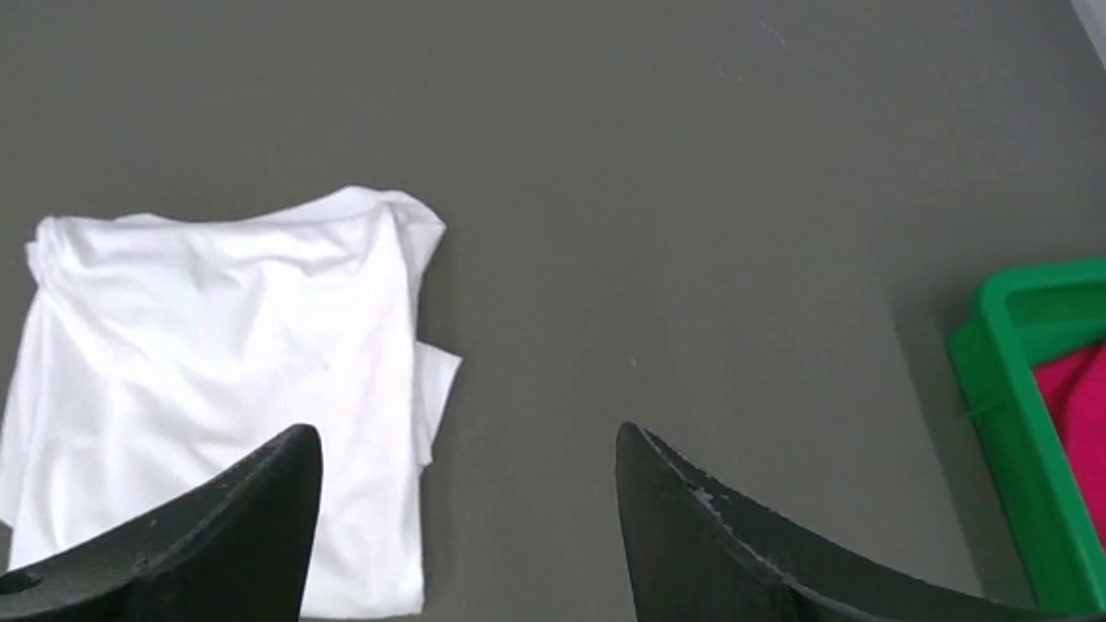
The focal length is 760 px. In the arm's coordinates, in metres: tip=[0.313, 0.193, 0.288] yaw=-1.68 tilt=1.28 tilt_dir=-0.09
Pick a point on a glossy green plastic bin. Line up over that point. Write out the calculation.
Glossy green plastic bin: at (1039, 312)
Spot straight below the gripper: (499, 579)
Gap right in the image ≈ 0.301 m
Gap up in the image ≈ 0.137 m
Image right, in the arm's axes = (cos(yaw), sin(yaw)) = (cos(-1.68), sin(-1.68)) = (-0.109, -0.994)
Image up, in the arm's axes = (-sin(yaw), cos(yaw)) = (0.994, -0.109)
Move = gap right · image right + gap up · image up = 0.301 · (-0.109, -0.994) + 0.137 · (0.994, -0.109) = (0.103, -0.314) m
Target = tip + move = (0.313, 0.193) + (0.103, -0.314) = (0.416, -0.121) m
Distance to move = √(0.103² + (-0.314)²) = 0.330 m
Lined up before the move (within 0.02 m)? 0.330 ≥ 0.02, so no
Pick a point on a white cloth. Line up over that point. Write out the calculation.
White cloth: at (179, 342)
Spot straight below the gripper: (499, 579)
Gap right in the image ≈ -0.172 m
Gap up in the image ≈ 0.119 m
Image right, in the arm's axes = (cos(yaw), sin(yaw)) = (cos(-1.68), sin(-1.68)) = (-0.109, -0.994)
Image up, in the arm's axes = (-sin(yaw), cos(yaw)) = (0.994, -0.109)
Move = gap right · image right + gap up · image up = -0.172 · (-0.109, -0.994) + 0.119 · (0.994, -0.109) = (0.137, 0.158) m
Target = tip + move = (0.313, 0.193) + (0.137, 0.158) = (0.450, 0.351) m
Distance to move = √(0.137² + 0.158²) = 0.209 m
Lined up before the move (within 0.02 m)? 0.209 ≥ 0.02, so no
